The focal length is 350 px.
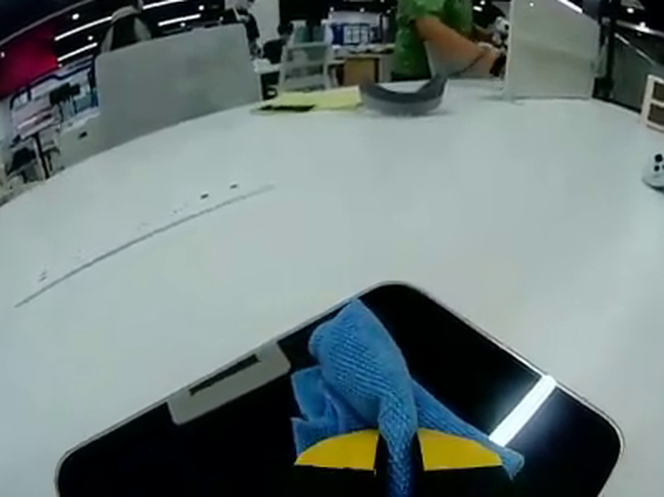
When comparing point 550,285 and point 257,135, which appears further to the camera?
point 257,135

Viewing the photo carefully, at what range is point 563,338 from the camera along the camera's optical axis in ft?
0.513

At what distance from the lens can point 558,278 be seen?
0.199 meters

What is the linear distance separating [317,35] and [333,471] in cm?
412.5

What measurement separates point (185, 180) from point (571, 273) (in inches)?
16.68

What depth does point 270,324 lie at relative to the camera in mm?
192

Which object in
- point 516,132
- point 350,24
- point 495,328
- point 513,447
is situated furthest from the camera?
point 350,24

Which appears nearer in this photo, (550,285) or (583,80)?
(550,285)

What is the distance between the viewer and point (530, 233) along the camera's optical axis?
0.805 feet

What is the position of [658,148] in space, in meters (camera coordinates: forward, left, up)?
(0.518, -0.718, 0.253)

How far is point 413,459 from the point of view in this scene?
0.085 metres

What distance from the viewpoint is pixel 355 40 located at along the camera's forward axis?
16.012 ft

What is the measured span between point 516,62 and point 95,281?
0.995 metres

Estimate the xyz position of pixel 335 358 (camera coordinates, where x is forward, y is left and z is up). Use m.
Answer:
(0.126, -0.001, -0.040)

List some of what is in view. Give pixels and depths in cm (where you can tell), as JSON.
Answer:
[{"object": "big white round table", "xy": [503, 218], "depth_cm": 26.7}, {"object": "blue cleaning cloth", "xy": [366, 381], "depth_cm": 11.3}, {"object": "dark mirror", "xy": [170, 476]}]

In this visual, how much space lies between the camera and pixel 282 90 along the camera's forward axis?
2646 mm

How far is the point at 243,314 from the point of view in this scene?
20.2 cm

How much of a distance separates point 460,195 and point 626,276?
0.167 metres
